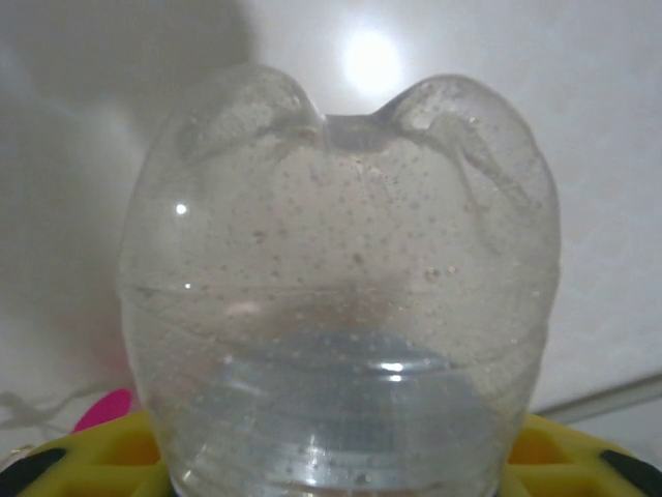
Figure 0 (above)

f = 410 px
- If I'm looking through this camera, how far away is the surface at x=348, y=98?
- 31.7 centimeters
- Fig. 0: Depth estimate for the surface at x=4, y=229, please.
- 35.4 centimeters
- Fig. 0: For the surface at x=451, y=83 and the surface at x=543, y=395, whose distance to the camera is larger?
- The surface at x=543, y=395
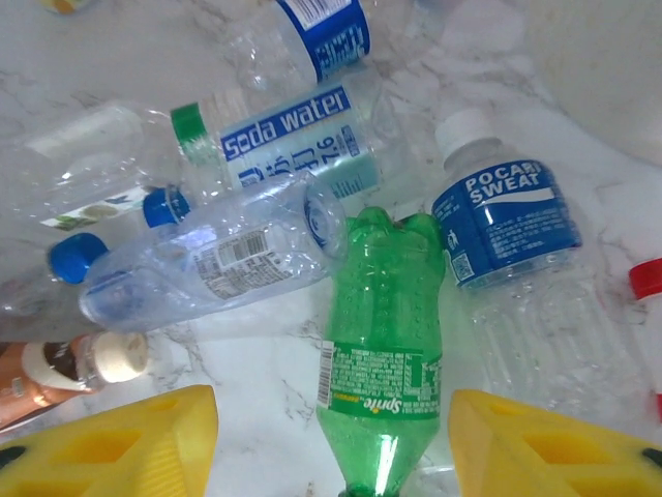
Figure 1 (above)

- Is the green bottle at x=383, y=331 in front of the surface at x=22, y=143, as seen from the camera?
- Yes
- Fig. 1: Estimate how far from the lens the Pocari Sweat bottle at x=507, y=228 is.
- 18.1 centimeters
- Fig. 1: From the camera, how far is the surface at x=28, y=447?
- 6.4 centimeters
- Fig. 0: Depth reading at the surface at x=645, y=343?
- 48.8 centimeters
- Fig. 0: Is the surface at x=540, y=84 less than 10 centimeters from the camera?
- No
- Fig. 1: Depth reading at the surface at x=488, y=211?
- 18.5 centimeters
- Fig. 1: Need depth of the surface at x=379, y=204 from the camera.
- 26.1 centimeters
